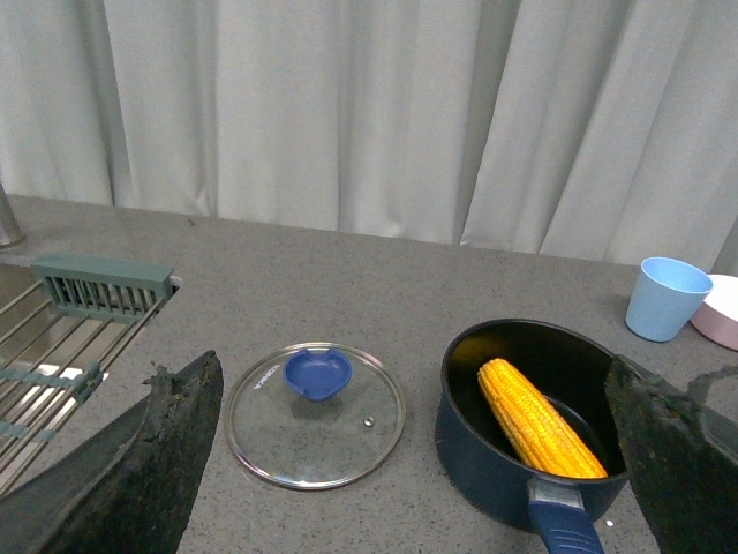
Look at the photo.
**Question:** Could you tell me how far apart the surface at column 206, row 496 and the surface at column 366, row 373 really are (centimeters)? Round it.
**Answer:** 19 centimeters.

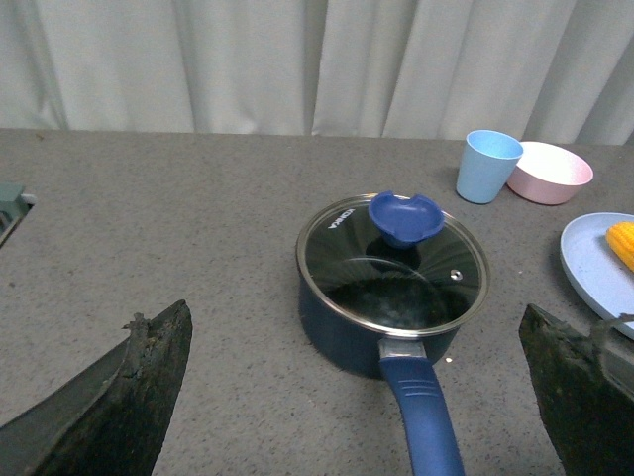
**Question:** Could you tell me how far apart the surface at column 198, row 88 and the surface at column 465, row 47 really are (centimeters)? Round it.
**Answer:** 42 centimeters.

